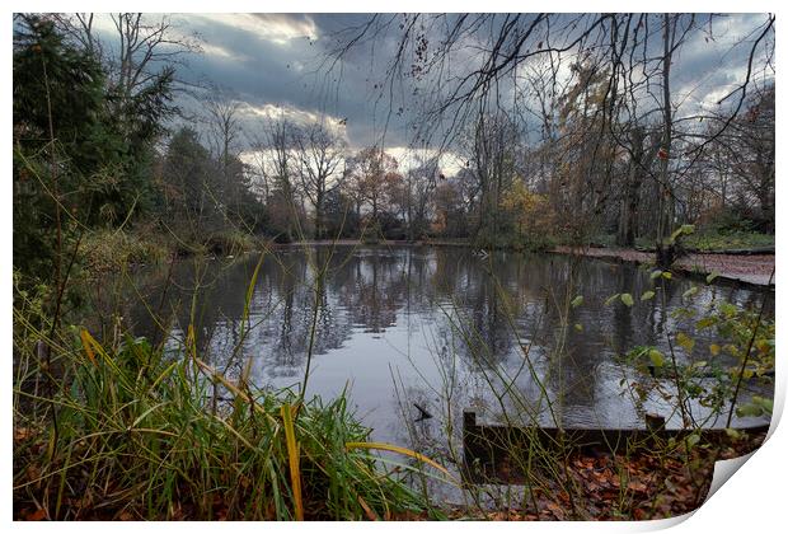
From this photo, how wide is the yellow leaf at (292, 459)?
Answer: Maybe 3cm.
